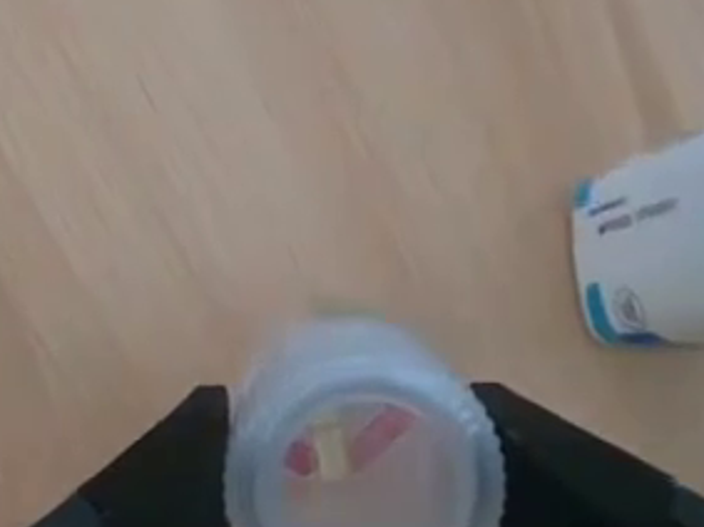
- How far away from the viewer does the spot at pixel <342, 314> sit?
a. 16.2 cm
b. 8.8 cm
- a. 16.2 cm
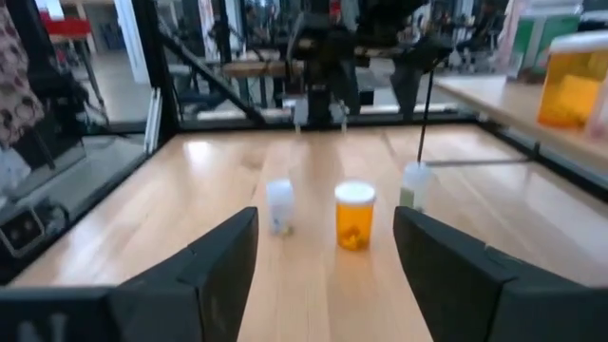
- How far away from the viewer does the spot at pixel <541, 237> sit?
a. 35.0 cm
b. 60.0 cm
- a. 35.0 cm
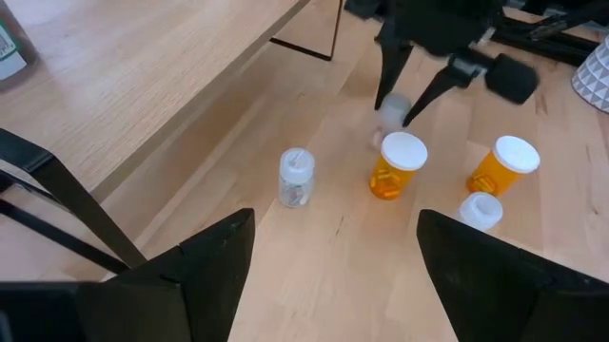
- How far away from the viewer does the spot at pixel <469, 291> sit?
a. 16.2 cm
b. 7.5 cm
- b. 7.5 cm
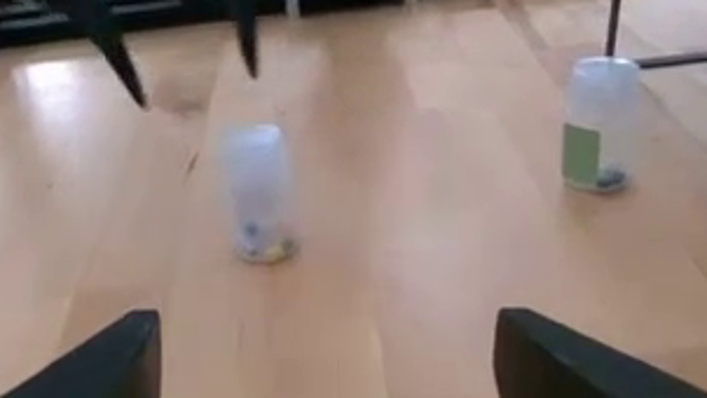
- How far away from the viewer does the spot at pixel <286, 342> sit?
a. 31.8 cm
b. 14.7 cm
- a. 31.8 cm
